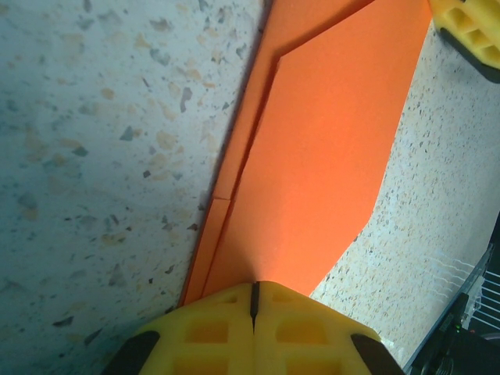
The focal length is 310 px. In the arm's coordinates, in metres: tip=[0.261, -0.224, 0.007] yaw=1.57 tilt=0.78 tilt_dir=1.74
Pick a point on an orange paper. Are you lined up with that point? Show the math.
Orange paper: at (302, 169)
Going straight down, the gripper lands at: (249, 295)
Offset right in the picture ≈ 0.021 m
Offset up in the picture ≈ 0.036 m
Picture right, in the arm's axes = (cos(yaw), sin(yaw)) = (cos(1.57), sin(1.57)) = (0.001, 1.000)
Picture up, in the arm's axes = (-sin(yaw), cos(yaw)) = (-1.000, 0.001)
Move = offset right * picture right + offset up * picture up = 0.021 * (0.001, 1.000) + 0.036 * (-1.000, 0.001) = (-0.036, 0.021) m
Target = tip + move = (0.261, -0.224) + (-0.036, 0.021) = (0.225, -0.203) m
Distance to move = sqrt((-0.036)^2 + 0.021^2) = 0.042 m
Lined up (within 0.02 m)? 0.042 >= 0.02, so no
